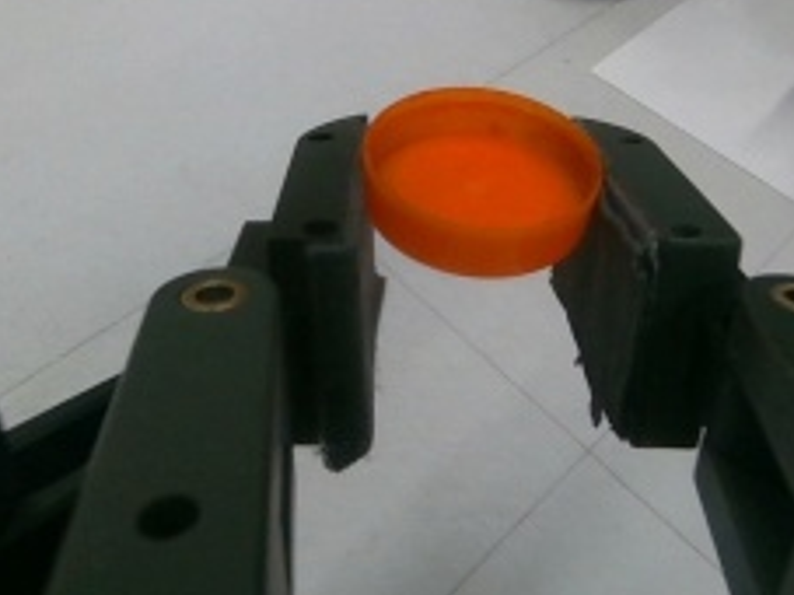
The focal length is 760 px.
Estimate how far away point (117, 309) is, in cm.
17.3
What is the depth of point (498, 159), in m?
0.106
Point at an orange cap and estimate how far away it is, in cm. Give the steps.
Pixel: (484, 176)
Edge pixels: (369, 183), (603, 183)
Apparent size = 603 − 369 = 234 px
Physical size ≈ 3.0 cm
Distance from the camera = focal length × physical size / apparent size = 760 × 3.0 / 234 = 9.7 cm
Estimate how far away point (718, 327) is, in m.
0.085
